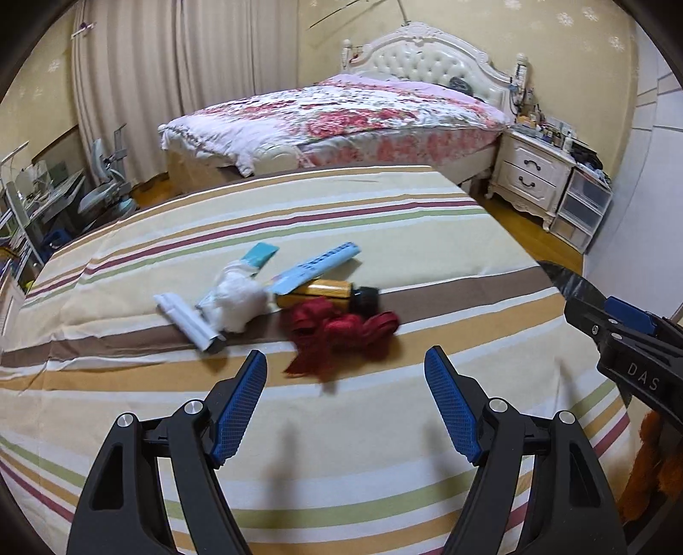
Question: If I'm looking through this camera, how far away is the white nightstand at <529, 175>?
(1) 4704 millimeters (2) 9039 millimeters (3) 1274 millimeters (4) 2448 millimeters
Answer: 3

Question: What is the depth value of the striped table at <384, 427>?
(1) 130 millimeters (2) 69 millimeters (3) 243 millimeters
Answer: 1

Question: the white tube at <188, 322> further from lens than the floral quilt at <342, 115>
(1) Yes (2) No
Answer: 2

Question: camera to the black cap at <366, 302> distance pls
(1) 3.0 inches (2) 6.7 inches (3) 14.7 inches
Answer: 2

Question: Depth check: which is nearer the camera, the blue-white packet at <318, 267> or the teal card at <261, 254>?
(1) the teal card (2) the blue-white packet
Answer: 2

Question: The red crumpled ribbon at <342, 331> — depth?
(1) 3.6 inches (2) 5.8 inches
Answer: 2

